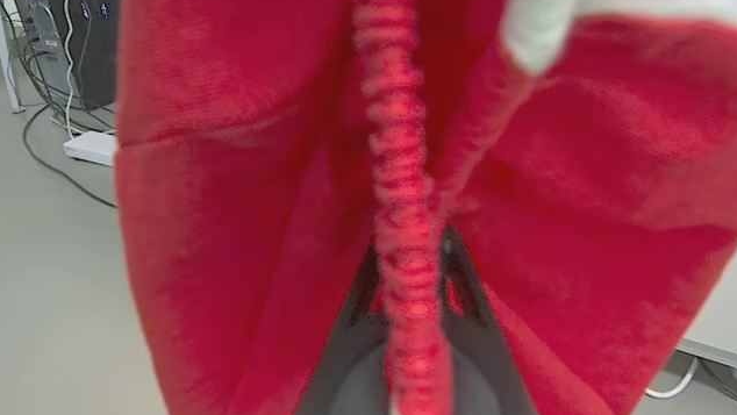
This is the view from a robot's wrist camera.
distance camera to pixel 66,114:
1763 millimeters
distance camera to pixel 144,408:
775 millimeters
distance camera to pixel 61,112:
1778 millimeters
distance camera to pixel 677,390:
703 millimeters
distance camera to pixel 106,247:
1135 millimeters
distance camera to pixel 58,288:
1031 millimeters
